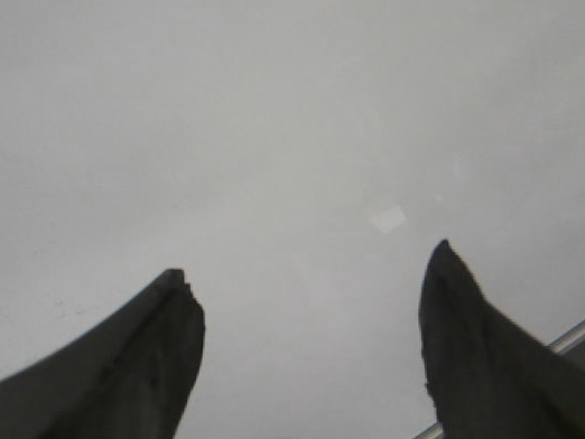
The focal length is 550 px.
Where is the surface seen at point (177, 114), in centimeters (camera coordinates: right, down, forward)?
(-5.6, -5.1, 26.6)

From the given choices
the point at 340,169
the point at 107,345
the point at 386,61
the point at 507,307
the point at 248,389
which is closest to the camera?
the point at 107,345

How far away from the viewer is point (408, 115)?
1.003ft

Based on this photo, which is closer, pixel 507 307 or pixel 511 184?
pixel 511 184

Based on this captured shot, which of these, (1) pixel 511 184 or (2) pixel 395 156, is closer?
(2) pixel 395 156

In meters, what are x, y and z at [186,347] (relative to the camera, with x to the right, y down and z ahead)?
(-0.022, 0.026, 0.115)

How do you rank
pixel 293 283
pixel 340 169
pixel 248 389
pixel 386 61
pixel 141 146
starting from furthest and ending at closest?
pixel 248 389
pixel 293 283
pixel 340 169
pixel 386 61
pixel 141 146

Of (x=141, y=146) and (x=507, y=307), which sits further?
(x=507, y=307)

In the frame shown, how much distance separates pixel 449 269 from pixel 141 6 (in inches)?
7.63

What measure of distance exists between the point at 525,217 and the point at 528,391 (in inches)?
12.46

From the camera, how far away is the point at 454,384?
103mm

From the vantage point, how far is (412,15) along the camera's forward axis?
28.1 cm

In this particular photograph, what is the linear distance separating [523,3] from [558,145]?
97 mm

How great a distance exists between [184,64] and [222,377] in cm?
19.0

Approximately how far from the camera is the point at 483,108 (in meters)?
0.318

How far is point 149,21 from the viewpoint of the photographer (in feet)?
0.800

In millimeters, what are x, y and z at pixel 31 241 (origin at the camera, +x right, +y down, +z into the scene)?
(-124, 10, 270)

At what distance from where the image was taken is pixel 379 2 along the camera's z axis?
27.2 cm

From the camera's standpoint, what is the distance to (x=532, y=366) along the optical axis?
7.9cm

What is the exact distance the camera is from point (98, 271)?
28.7cm

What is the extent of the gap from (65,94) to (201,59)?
62mm

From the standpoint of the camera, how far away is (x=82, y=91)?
0.248 m

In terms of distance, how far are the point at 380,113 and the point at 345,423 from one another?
0.221 metres
